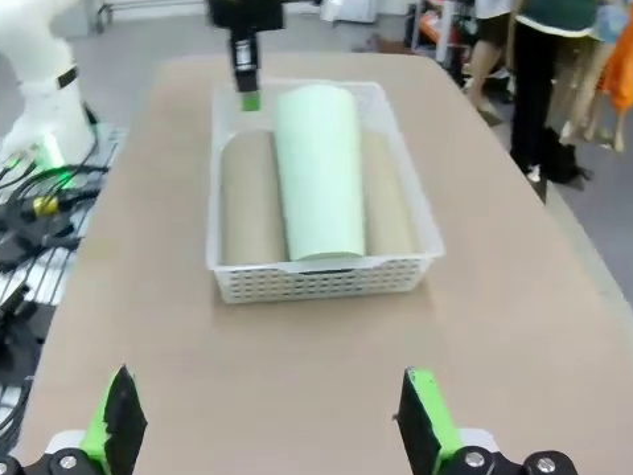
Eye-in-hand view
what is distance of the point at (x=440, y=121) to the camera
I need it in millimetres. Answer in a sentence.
Seen from the camera, the point at (x=440, y=121) lies at a depth of 760 millimeters.
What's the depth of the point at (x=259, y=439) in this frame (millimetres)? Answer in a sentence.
The camera is separated from the point at (x=259, y=439) by 355 millimeters.
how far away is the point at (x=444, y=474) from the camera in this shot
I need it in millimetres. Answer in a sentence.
The z-distance from the camera to the point at (x=444, y=474) is 84 millimeters.
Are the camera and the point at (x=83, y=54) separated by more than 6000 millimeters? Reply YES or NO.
NO
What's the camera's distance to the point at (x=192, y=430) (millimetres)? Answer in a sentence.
From the viewpoint of this photo, the point at (x=192, y=430) is 356 millimeters away.
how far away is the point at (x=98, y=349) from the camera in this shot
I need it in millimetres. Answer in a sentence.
From the lens, the point at (x=98, y=349) is about 402 millimeters away.
